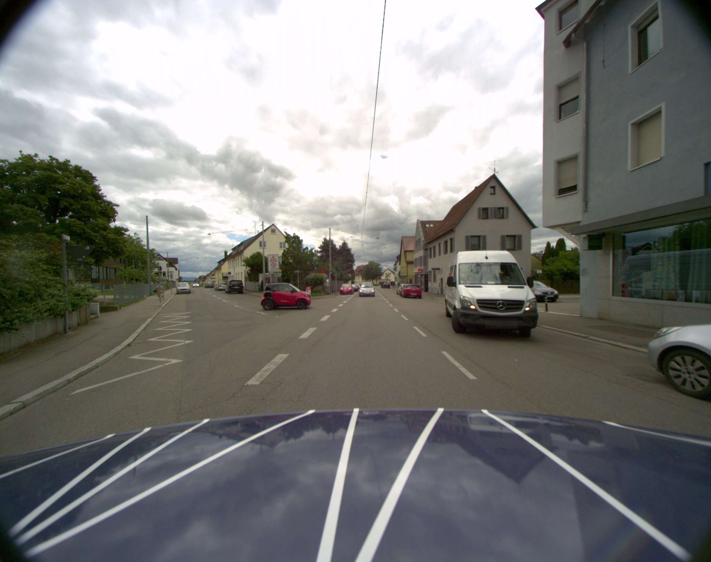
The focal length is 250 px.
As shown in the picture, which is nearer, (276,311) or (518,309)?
(518,309)

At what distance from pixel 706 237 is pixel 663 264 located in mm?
1137

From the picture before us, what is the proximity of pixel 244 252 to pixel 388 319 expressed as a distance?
4030 cm

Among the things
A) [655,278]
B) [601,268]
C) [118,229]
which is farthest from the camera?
[118,229]

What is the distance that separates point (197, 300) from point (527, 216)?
3157 cm

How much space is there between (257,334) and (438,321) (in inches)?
275

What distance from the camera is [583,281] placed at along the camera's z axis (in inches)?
384

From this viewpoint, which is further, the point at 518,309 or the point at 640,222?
the point at 640,222

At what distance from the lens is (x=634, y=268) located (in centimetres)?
1049

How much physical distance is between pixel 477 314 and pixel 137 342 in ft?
32.8

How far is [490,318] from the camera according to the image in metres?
6.22

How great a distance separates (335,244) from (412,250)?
2100 centimetres

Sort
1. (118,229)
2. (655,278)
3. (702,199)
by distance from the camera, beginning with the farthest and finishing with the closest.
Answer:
(118,229)
(655,278)
(702,199)

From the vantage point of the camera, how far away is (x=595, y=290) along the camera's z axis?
30.5 ft

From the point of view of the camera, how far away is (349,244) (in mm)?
64342

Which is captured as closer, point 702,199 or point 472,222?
point 702,199

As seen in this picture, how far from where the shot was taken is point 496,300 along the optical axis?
20.8ft

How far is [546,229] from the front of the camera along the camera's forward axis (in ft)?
35.4

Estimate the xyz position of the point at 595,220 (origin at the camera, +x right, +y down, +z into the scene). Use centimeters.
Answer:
(878, -234, 919)

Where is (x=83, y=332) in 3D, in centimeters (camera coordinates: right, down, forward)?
(-959, 171, 876)

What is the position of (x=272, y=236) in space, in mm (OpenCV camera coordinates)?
(-15838, -8820, 46886)

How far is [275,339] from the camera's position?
7446 millimetres

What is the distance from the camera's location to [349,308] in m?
15.5
